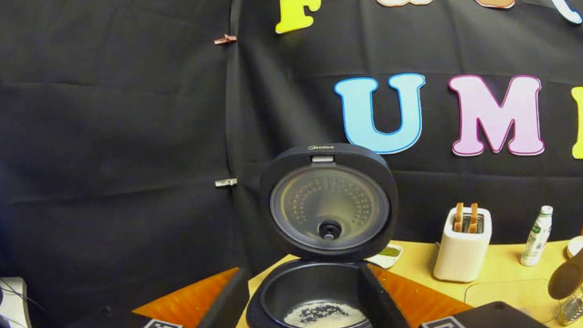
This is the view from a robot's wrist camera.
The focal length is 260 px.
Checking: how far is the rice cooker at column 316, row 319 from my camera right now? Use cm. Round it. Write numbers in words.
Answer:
Forty centimetres
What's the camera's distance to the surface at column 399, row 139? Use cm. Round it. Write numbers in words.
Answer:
Eighty-one centimetres
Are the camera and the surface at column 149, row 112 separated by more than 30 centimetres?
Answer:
Yes
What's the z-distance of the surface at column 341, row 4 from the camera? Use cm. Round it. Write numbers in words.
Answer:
Eighty-two centimetres
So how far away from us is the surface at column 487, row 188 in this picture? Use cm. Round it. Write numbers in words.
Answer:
Sixty-eight centimetres
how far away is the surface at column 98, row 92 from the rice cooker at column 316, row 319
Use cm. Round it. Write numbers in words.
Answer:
Ninety-three centimetres
